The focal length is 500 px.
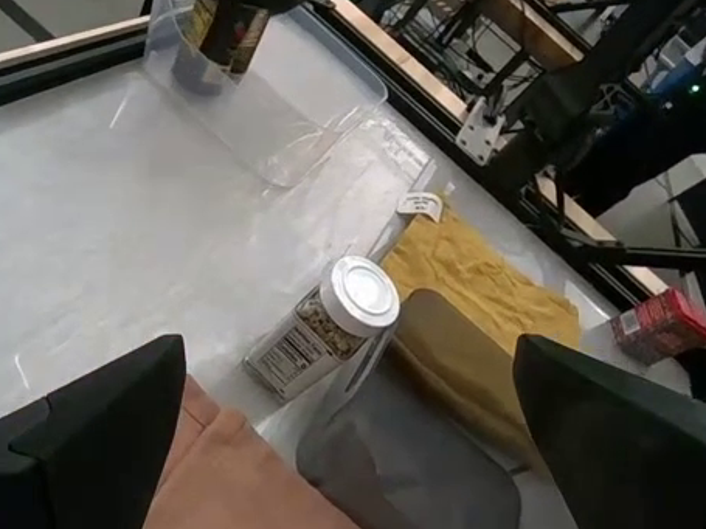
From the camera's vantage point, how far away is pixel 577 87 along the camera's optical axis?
56.7 centimetres

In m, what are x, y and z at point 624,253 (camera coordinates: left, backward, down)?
(-0.341, -0.664, -0.013)

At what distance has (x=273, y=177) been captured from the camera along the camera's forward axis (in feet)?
1.47

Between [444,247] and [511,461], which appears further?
[444,247]

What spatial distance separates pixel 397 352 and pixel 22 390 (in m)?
0.25

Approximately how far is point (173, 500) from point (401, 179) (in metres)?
0.42

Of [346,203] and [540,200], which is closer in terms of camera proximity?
[346,203]

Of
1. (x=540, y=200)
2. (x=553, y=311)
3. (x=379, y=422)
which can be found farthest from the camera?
(x=540, y=200)

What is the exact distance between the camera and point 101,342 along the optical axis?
284 millimetres

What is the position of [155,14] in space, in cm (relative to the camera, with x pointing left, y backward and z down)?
(16.1, -39.8, -20.4)

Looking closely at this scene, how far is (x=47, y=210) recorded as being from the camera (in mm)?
310

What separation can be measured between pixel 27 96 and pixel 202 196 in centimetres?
14.4

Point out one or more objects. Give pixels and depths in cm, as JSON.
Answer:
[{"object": "white-capped jar", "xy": [329, 323], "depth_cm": 27.2}]

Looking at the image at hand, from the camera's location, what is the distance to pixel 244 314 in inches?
13.92

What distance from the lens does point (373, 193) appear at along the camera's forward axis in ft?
1.73

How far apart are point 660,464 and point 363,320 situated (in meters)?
0.19

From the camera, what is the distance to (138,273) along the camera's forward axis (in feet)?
1.06

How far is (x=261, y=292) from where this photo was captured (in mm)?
373
